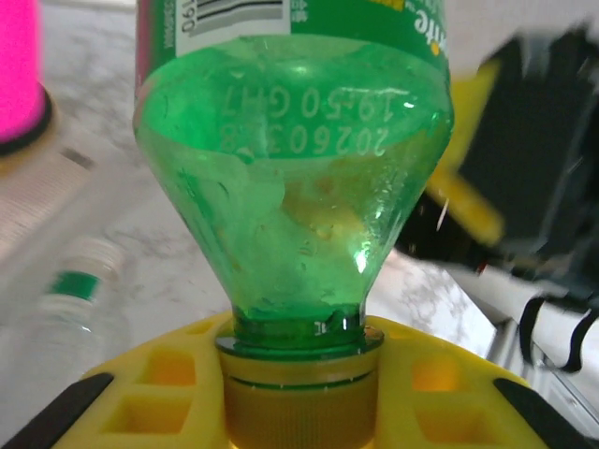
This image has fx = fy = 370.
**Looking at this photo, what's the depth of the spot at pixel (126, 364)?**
~66 mm

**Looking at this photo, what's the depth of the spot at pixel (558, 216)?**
~114 mm

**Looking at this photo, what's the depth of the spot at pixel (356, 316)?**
~72 mm

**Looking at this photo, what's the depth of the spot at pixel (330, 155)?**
~61 mm

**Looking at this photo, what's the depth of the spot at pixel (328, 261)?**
~67 mm

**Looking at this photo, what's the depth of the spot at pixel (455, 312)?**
~527 mm

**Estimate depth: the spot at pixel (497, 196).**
~110 mm

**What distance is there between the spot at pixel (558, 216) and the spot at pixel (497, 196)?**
~23 mm

